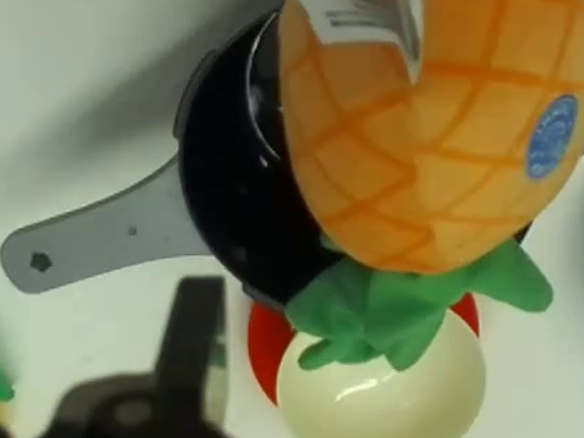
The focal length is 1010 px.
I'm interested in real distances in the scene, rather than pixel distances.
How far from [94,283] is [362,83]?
0.753ft

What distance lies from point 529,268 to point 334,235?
0.073 m

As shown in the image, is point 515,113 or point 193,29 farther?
point 193,29

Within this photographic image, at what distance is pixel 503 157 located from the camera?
228 millimetres

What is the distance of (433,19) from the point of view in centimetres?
21.4

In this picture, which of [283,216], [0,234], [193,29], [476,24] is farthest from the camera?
[0,234]

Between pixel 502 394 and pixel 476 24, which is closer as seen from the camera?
pixel 476 24

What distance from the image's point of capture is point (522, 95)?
0.222 meters

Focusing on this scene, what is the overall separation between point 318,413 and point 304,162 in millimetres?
171

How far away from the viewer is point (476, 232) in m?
0.245

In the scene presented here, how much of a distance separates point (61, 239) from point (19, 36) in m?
0.096

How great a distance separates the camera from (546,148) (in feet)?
0.778

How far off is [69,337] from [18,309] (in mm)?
24

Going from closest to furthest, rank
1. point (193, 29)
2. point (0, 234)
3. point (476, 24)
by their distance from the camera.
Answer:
point (476, 24) → point (193, 29) → point (0, 234)

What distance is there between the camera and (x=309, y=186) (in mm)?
250

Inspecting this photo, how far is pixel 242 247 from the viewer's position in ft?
1.073

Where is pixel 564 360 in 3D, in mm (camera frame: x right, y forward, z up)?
(117, 434, -60)

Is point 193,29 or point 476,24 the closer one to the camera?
point 476,24

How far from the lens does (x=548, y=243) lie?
415 millimetres

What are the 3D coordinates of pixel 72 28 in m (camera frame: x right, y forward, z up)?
(-0.084, 0.382, 0.073)

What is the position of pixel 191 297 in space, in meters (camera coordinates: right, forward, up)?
(-0.015, 0.147, -0.011)

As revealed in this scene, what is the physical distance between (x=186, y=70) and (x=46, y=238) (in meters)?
0.093

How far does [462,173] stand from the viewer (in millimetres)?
228
